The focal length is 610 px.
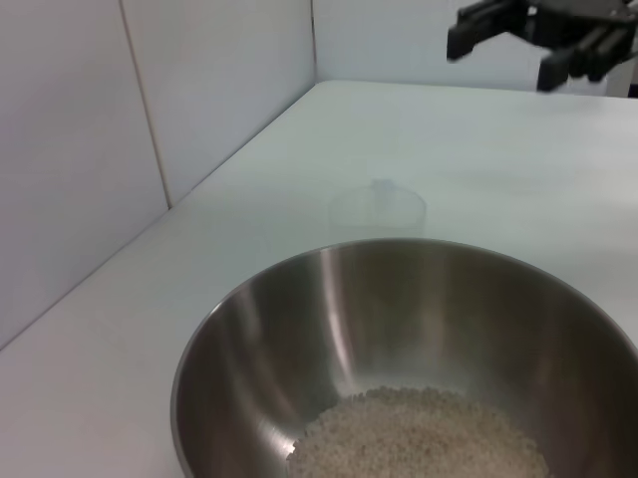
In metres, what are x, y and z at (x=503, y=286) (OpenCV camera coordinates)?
(0.115, 0.027, 0.366)

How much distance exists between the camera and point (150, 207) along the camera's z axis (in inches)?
22.92

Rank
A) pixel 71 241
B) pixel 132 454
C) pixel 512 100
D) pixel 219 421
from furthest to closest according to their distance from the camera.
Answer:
pixel 512 100, pixel 71 241, pixel 132 454, pixel 219 421

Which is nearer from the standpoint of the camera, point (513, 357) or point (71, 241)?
point (513, 357)

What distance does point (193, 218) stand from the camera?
1.949 ft

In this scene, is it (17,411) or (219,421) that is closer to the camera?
(219,421)

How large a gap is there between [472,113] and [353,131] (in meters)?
0.149

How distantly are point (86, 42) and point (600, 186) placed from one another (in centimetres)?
46.9

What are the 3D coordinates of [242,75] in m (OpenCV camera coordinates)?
(-0.079, -0.189, 0.692)

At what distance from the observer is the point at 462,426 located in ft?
1.182

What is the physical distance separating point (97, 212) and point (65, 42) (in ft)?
0.455

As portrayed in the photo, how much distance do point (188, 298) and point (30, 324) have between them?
0.122 metres

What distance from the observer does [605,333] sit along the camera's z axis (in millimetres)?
307

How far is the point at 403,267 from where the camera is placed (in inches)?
15.32

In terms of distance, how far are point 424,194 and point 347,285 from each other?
0.775 ft

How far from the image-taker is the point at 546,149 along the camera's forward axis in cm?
65.0

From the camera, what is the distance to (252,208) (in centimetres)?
59.9

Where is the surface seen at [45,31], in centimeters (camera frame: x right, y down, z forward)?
(-18.9, -14.9, 43.4)

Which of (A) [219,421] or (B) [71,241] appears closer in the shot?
(A) [219,421]

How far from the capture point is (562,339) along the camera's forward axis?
1.096ft

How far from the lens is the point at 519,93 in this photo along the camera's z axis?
78.4 cm

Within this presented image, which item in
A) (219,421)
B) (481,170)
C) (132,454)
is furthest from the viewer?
(481,170)

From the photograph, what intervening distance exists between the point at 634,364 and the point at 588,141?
43.3 cm
